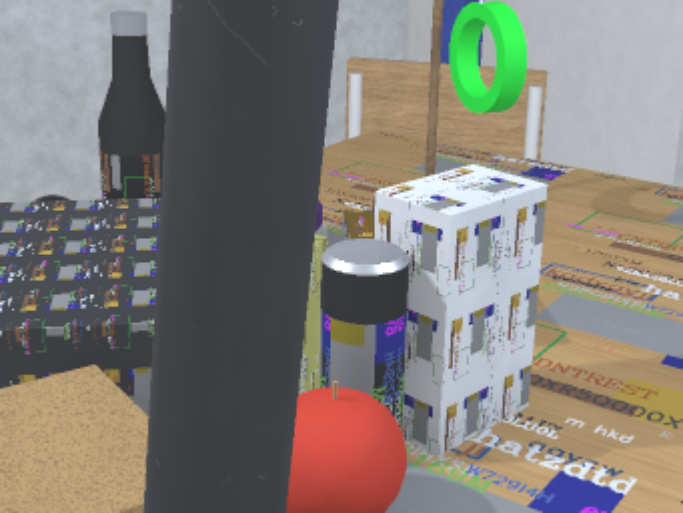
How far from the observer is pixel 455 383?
0.647 m

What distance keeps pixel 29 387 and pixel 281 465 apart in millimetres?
318

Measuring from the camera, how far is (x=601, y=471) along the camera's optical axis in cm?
64.2

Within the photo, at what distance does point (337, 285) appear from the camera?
0.605 m

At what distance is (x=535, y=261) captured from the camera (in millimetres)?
674

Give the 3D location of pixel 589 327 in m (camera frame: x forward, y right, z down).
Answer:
(0.843, 0.205, 0.059)

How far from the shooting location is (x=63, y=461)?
520 millimetres

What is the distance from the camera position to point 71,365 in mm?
646

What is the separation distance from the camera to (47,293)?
68.3 cm

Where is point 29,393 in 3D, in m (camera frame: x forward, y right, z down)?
(0.584, -0.174, 0.076)

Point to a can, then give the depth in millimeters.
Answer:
(365, 319), 606 millimeters

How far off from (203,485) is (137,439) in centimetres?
24.6

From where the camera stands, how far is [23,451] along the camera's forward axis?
0.528 metres

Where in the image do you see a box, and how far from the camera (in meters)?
(41,507), 0.484 meters
